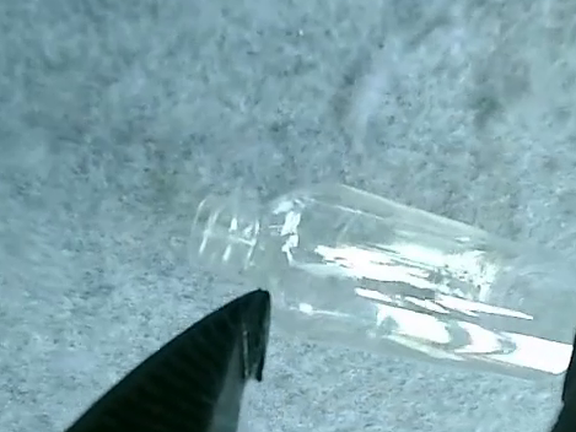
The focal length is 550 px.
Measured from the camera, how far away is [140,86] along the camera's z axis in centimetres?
12.8

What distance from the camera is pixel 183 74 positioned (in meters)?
0.13

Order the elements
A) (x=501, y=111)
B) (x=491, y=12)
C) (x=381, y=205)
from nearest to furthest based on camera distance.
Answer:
(x=491, y=12) < (x=501, y=111) < (x=381, y=205)

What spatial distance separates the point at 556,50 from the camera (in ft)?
0.44

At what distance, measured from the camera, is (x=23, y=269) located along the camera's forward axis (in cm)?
16.6

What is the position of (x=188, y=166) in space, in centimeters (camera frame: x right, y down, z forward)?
(-2.6, -1.3, 14.6)

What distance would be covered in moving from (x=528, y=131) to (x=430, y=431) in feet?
0.62

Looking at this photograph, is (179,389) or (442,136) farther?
(442,136)

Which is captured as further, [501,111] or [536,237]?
[536,237]

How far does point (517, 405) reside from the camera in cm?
28.0

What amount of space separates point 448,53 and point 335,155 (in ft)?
0.13

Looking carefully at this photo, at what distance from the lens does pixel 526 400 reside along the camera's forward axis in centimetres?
27.8

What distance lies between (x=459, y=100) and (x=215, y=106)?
6.3 cm

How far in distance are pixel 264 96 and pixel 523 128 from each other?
0.07 metres

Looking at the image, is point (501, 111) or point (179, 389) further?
point (501, 111)

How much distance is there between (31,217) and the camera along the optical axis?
15.2 cm

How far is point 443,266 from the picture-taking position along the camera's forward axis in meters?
0.19

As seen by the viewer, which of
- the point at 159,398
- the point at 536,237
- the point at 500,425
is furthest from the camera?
the point at 500,425

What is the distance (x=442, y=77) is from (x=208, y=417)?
96 millimetres

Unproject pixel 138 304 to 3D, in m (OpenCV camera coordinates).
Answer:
(-0.049, 0.029, 0.185)

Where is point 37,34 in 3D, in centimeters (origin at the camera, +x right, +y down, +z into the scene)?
(-5.2, -3.8, 11.6)

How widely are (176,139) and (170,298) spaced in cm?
6.6

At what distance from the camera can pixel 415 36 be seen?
0.13 meters
